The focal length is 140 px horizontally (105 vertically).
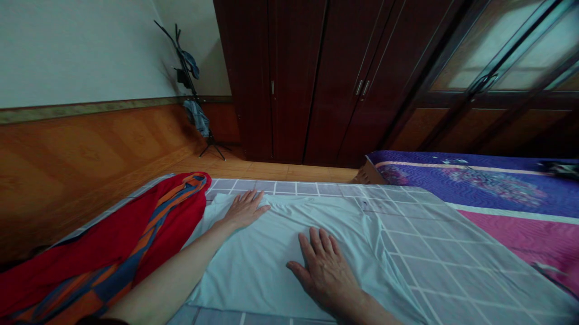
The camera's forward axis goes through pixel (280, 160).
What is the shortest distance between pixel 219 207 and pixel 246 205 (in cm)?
8.6

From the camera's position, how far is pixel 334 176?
5.037 ft

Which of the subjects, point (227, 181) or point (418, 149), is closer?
point (227, 181)

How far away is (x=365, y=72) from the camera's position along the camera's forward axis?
102.2 cm

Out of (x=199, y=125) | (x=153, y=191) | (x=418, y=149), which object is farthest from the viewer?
(x=199, y=125)

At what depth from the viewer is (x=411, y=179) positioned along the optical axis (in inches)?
31.33

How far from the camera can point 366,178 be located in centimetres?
110.6

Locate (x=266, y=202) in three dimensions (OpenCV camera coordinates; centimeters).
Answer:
(-4.1, 16.7, 42.6)

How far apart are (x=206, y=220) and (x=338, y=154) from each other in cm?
152.9

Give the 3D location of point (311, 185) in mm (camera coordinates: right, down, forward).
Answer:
(110, 115, 499)

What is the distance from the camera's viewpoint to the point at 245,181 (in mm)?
527

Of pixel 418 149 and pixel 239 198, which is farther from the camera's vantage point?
pixel 418 149

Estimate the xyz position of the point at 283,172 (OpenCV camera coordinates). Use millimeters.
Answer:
(38, 192, 1640)

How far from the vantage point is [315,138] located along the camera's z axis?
4.904 feet

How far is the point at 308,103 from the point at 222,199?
1.263 metres

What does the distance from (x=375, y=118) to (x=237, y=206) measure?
1.456 meters

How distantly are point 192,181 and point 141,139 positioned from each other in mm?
1505

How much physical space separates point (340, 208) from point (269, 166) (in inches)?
55.39

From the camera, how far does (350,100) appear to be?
1.179 meters

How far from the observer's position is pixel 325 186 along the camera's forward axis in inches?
19.44

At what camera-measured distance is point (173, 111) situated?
5.304 ft

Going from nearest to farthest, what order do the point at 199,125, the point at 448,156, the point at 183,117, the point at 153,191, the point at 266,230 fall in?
the point at 266,230, the point at 153,191, the point at 448,156, the point at 199,125, the point at 183,117

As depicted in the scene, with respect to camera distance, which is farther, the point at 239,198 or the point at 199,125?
the point at 199,125
